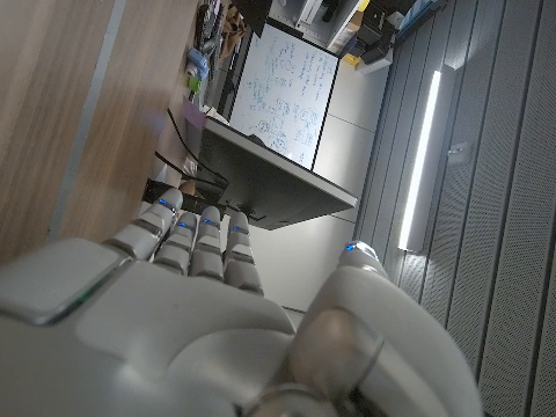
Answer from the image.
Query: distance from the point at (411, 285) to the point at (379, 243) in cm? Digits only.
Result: 47
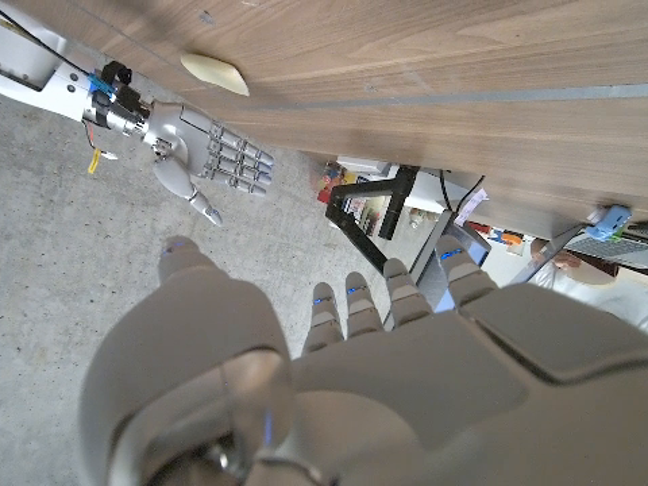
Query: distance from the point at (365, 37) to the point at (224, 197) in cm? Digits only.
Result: 77
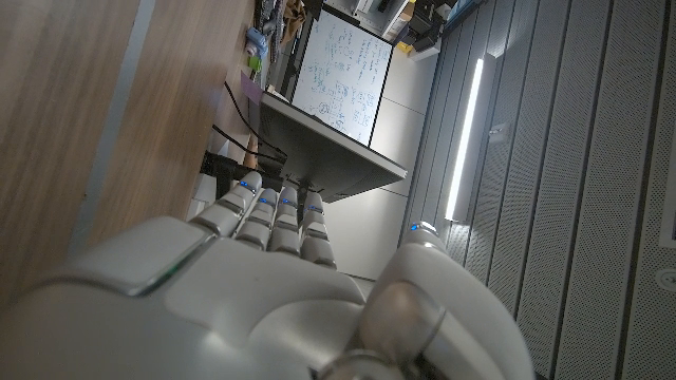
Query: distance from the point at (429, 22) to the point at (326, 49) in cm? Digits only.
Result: 107
